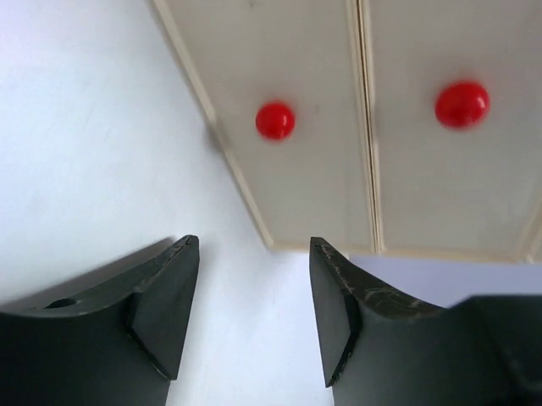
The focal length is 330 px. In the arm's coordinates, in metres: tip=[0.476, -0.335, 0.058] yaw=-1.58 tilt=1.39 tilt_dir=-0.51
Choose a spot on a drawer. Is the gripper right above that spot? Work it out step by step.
Drawer: pixel (251, 54)
Spot straight below the gripper: (185, 244)
Gap right in the picture ≈ -0.019 m (measured in the arm's xy plane; from this camera angle, the point appears right of the landing spot)
Gap up in the picture ≈ 0.079 m
Picture right, in the arm's axes = (cos(yaw), sin(yaw)) = (cos(-1.58), sin(-1.58)) = (-0.009, -1.000)
Picture up, in the arm's axes = (-sin(yaw), cos(yaw)) = (1.000, -0.009)
Move = gap right * picture right + gap up * picture up = -0.019 * (-0.009, -1.000) + 0.079 * (1.000, -0.009) = (0.079, 0.018) m
New position = tip + move = (0.476, -0.335) + (0.079, 0.018) = (0.555, -0.317) m
Distance to move = sqrt(0.079^2 + 0.018^2) = 0.081 m
Lined up (within 0.02 m)? 0.081 >= 0.02, so no
